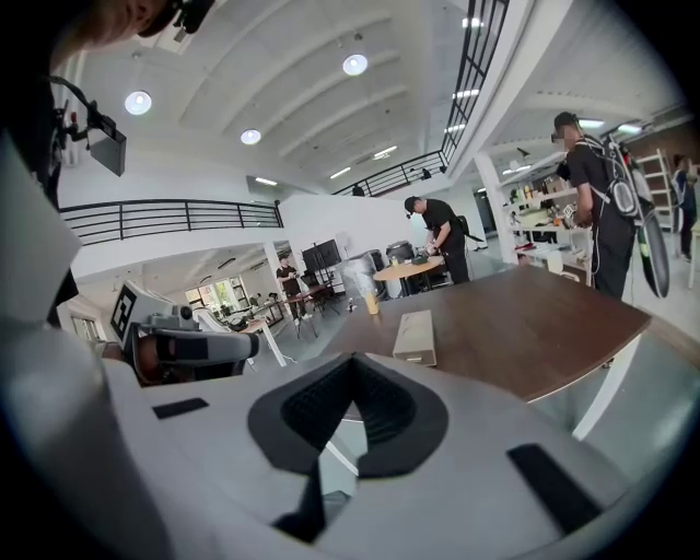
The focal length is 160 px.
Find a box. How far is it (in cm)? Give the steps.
Position in the image: (416, 337)
Edges: (394, 341), (434, 337)
Size in the image = √((434 - 394)² + (341 - 337)²) = 40 px
True size ≈ 12.2 cm
Depth = focal length × true size / size in the image = 160 × 12.2 / 40 = 48.8 cm
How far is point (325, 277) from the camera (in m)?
4.791
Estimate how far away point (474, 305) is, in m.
0.619
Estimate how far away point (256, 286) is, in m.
7.309
